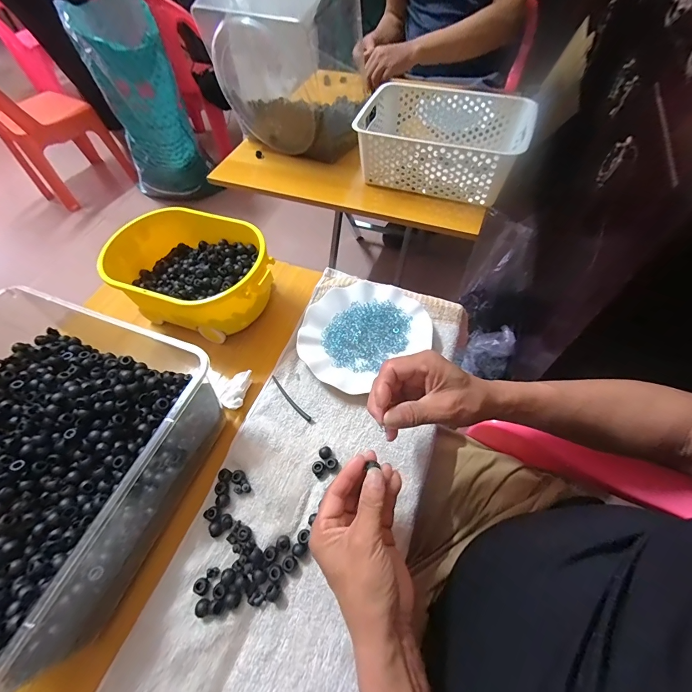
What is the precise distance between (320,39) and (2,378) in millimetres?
1374

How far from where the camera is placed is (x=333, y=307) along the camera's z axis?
0.520 m

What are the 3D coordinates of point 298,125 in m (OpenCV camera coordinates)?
(-0.096, -0.447, 0.694)

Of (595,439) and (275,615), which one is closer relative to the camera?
(275,615)

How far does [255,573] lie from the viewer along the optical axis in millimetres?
352

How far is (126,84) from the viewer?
1.109m

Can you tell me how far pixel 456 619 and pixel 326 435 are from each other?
0.725 feet

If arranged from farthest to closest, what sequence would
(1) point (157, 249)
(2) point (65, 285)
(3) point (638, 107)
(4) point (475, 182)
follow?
(2) point (65, 285) → (3) point (638, 107) → (4) point (475, 182) → (1) point (157, 249)

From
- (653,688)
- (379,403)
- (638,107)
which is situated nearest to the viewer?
(653,688)

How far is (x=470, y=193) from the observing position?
2.131ft

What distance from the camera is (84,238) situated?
4.943ft

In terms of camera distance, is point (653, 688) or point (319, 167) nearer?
point (653, 688)

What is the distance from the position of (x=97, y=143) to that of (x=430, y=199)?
5.935 feet

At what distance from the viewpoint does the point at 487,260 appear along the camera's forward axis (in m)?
1.037

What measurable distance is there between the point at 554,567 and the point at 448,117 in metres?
0.810

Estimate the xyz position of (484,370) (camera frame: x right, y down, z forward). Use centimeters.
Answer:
(37.4, 6.6, 92.4)

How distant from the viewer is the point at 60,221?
4.998 feet

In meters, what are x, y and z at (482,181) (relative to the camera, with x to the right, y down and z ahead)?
(0.246, -0.297, 0.617)

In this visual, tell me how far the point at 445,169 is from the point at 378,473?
55.7 cm

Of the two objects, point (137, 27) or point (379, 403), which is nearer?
point (379, 403)

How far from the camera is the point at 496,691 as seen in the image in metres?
0.238

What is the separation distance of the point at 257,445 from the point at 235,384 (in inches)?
3.39

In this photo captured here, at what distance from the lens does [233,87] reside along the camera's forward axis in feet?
2.312
